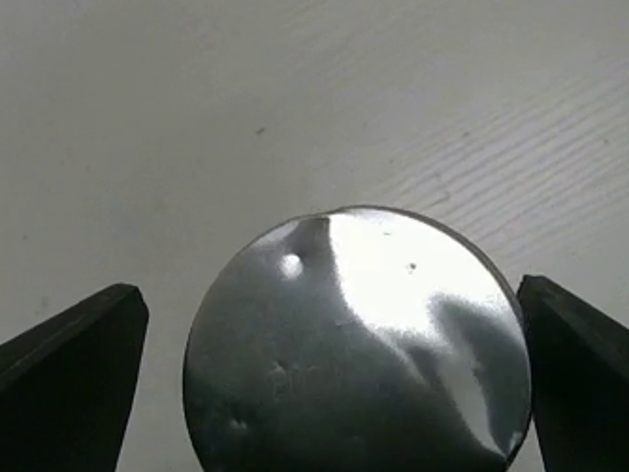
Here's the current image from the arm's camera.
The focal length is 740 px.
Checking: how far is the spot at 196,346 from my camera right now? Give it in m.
0.12 metres

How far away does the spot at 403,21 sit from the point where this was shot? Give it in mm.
283 millimetres

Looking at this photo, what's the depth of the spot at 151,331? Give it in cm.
28 centimetres

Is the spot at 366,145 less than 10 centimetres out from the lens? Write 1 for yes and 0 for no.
0

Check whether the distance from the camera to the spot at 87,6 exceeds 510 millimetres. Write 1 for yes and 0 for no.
0

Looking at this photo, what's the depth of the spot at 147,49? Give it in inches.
12 inches

